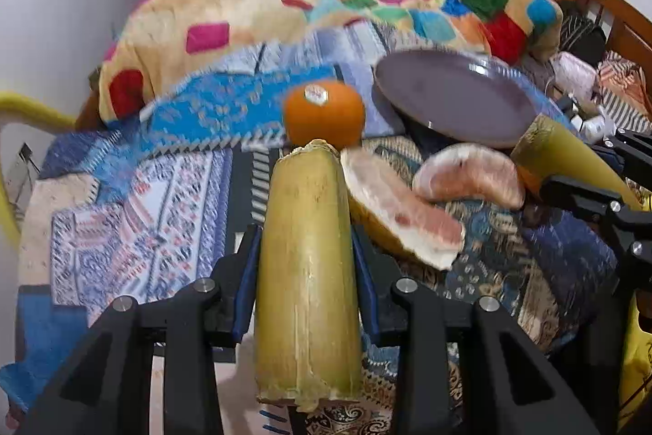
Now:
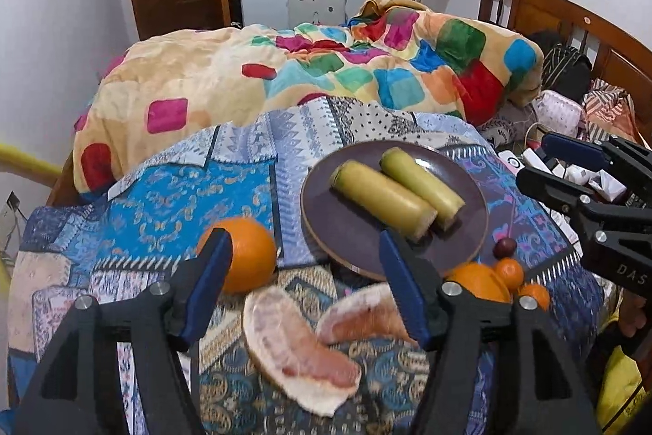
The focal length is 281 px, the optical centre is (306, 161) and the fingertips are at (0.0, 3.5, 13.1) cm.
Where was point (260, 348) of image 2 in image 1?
[365, 197]
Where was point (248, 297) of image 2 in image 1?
[343, 152]
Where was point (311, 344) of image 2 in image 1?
[414, 198]
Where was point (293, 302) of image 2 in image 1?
[385, 162]
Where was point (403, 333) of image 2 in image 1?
[491, 192]
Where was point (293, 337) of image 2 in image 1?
[396, 188]
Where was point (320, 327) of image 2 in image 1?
[419, 182]
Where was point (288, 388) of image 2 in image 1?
[403, 239]
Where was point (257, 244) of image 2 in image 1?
[349, 95]
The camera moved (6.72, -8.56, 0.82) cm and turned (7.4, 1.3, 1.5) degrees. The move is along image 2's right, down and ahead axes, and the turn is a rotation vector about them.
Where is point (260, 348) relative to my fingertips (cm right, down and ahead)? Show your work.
Same point in image 1: (365, 197)
Lens distortion: too large to triangulate
Depth by eye ≈ 16.2 cm
Right of the camera ≈ -3.3 cm
Down from the camera ≈ 13.0 cm
Offset = (right, down, depth) − fingertips = (-3.3, 13.0, 16.2) − (0.0, 3.5, 13.1) = (-3.3, 9.5, 3.1) cm
Between the fingers? no
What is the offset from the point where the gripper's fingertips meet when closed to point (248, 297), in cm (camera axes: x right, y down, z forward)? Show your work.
Same point in image 1: (343, 152)
Lens distortion: too large to triangulate
Depth by eye ≈ 19.5 cm
Right of the camera ≈ -4.5 cm
Down from the camera ≈ 10.5 cm
Offset = (right, down, depth) − fingertips = (-4.5, 10.5, 19.5) − (0.0, 3.5, 13.1) = (-4.5, 7.0, 6.4) cm
Between the fingers? no
